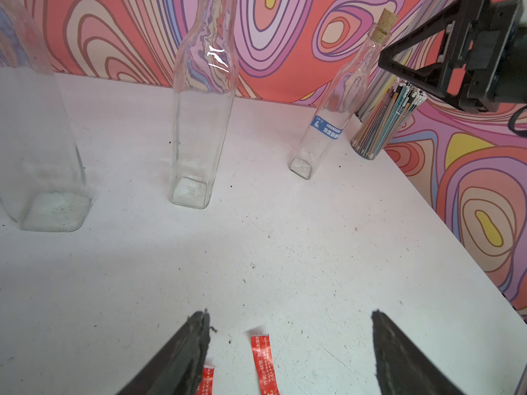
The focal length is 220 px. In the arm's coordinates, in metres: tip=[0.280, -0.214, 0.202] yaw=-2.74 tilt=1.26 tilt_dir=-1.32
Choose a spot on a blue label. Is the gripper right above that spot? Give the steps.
Blue label: pixel (326, 128)
Where the gripper would land: (207, 381)
Offset right in the image: about 0.101 m
Offset up in the image: about 0.312 m
Image right, in the arm's axes = (cos(yaw), sin(yaw)) = (cos(-2.74), sin(-2.74)) = (-0.920, -0.391)
Image up, in the arm's axes = (-sin(yaw), cos(yaw)) = (0.391, -0.920)
Move = offset right * image right + offset up * image up = 0.101 * (-0.920, -0.391) + 0.312 * (0.391, -0.920) = (0.029, -0.327) m
Target = tip + move = (0.280, -0.214) + (0.029, -0.327) = (0.309, -0.541) m
Length of the move = sqrt(0.029^2 + (-0.327)^2) = 0.328 m
Lined up (within 0.02 m)? 0.328 >= 0.02, so no
